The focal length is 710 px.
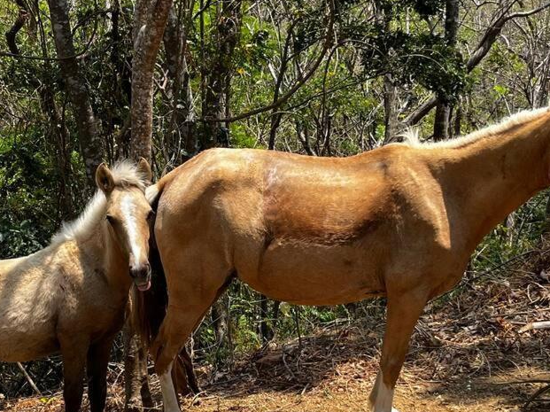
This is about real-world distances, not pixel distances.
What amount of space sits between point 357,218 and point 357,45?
406 cm

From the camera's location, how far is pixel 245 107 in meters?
11.7

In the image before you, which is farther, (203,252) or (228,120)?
(228,120)

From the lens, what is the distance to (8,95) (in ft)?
28.0

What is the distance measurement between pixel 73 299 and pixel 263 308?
5.17 metres

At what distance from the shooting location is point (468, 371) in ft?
22.2

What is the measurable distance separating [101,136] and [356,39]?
3.27 m

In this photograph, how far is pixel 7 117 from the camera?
10.0m

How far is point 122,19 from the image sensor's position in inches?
316

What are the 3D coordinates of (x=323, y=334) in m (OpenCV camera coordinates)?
(0.55, 1.45, 7.96)

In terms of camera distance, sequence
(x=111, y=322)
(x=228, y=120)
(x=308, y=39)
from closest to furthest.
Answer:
(x=111, y=322), (x=228, y=120), (x=308, y=39)

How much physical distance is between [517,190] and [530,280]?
3.44m

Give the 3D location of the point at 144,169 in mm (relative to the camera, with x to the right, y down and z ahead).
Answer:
(-969, -269, 5279)

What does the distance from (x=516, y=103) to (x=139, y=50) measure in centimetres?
1471

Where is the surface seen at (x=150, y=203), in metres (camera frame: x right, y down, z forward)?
(-0.98, -0.02, 5.53)

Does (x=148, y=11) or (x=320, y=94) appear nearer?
(x=148, y=11)

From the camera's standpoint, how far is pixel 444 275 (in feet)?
17.5

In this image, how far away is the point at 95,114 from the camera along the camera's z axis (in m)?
8.14

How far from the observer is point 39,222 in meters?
9.35

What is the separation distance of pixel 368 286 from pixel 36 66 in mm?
4866

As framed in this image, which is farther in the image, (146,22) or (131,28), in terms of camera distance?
(131,28)

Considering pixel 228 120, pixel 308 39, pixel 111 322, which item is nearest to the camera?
pixel 111 322

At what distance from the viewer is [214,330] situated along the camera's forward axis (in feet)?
30.1
